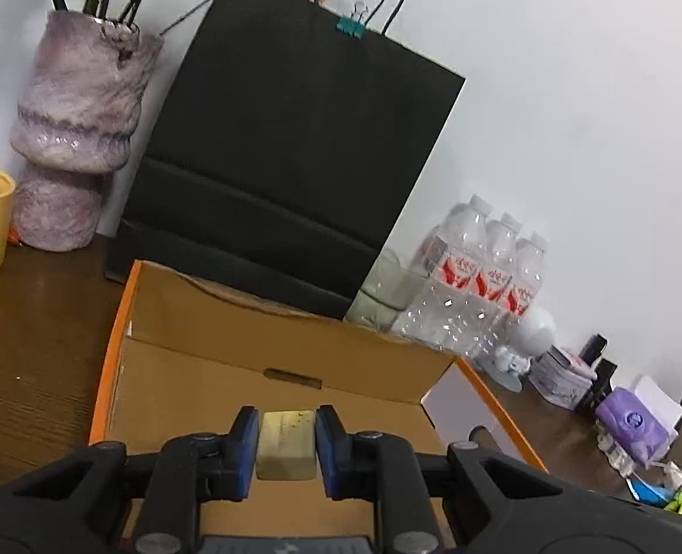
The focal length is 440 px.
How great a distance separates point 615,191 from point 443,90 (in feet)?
1.437

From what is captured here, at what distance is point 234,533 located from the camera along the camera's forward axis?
218mm

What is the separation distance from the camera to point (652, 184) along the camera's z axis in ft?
2.114

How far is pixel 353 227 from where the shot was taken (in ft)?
1.427

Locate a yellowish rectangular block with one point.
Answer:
(286,445)

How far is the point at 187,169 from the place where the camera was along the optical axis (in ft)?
1.237

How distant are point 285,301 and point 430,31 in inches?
14.64

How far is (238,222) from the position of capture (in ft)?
1.346

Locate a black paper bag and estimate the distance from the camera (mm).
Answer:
[290, 162], 400 mm

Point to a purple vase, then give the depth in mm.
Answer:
[73,144], 330 mm

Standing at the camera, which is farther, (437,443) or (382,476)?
(437,443)

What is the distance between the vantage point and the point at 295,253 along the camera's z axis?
1.427 feet

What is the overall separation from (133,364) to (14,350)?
0.094m

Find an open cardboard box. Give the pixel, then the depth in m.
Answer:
[266, 353], 0.371 m

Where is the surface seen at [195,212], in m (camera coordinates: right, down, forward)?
(-0.135, -0.062, 0.394)

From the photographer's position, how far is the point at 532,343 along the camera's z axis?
0.629m

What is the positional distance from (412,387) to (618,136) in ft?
1.771

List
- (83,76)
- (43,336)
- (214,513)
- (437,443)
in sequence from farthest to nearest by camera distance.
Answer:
(437,443) → (83,76) → (43,336) → (214,513)

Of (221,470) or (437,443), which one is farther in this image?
(437,443)

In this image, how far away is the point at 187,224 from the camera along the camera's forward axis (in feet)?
1.300

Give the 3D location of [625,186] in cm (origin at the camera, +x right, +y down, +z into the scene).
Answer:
(49.5, -16.2, 63.2)
